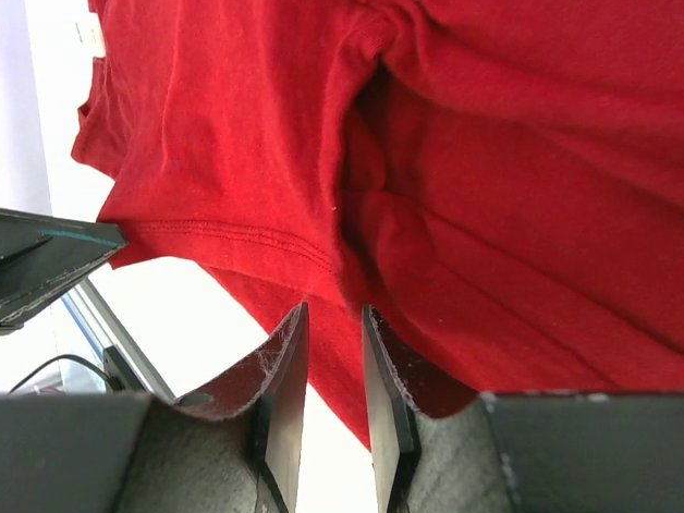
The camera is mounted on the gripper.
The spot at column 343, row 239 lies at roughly 6.1 in from the camera.
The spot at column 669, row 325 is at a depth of 4.1 in.
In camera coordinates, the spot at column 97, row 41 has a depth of 10.7 in.
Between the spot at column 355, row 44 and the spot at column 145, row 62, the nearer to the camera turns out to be the spot at column 355, row 44.
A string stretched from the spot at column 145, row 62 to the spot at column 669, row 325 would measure 10.0 in.
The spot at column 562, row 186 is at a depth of 4.5 in.
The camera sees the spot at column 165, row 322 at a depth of 13.2 in.
